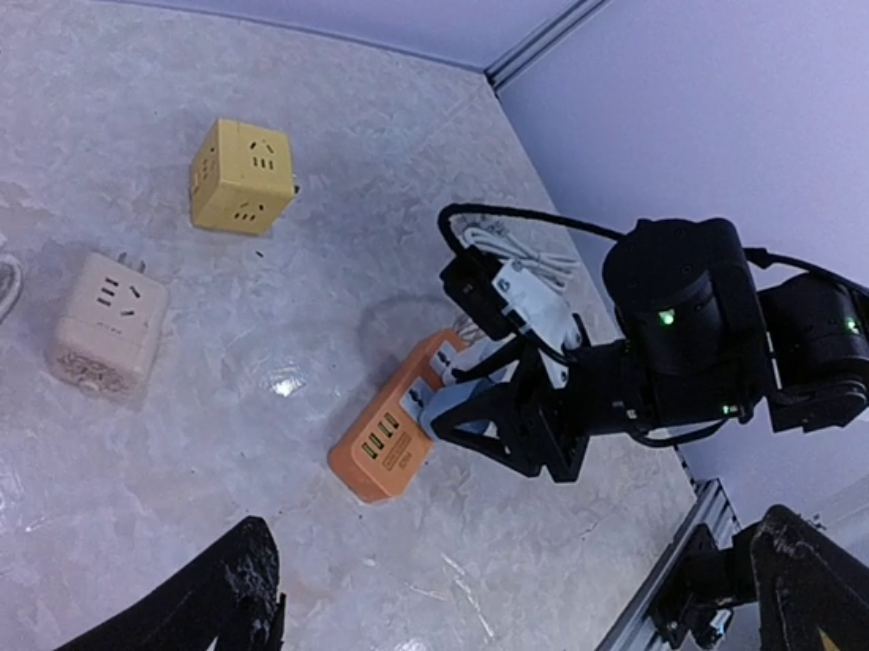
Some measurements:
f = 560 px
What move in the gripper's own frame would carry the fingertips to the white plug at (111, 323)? Left 20.3 centimeters, down 4.0 centimeters, forward 13.9 centimeters.
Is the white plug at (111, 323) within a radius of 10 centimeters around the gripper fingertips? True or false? False.
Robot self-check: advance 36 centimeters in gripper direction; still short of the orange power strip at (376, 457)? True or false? False.
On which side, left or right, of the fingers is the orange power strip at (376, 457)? left
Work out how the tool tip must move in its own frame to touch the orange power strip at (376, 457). Left 8.8 centimeters, down 18.0 centimeters, forward 20.2 centimeters.
